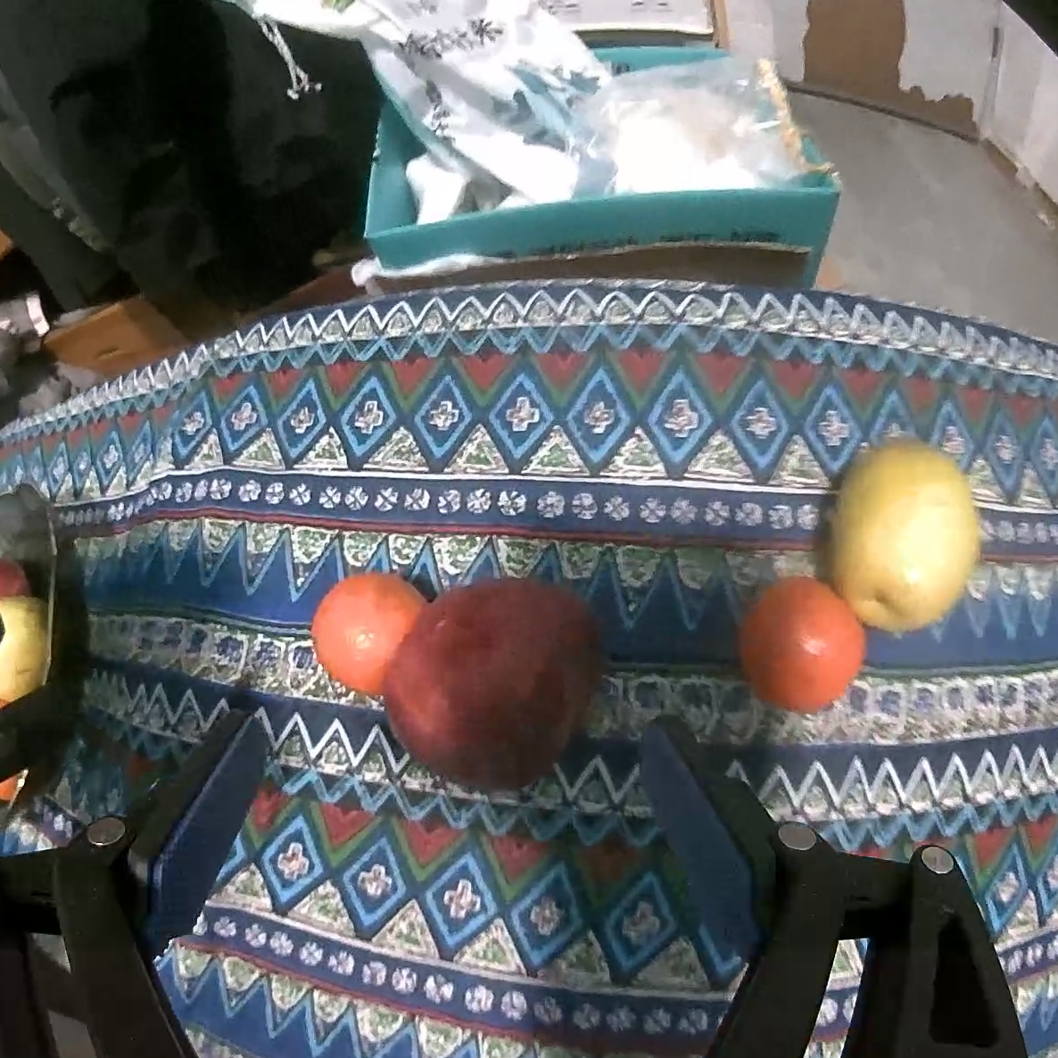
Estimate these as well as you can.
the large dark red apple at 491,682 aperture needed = 6.0cm
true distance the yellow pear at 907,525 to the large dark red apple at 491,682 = 14.5cm
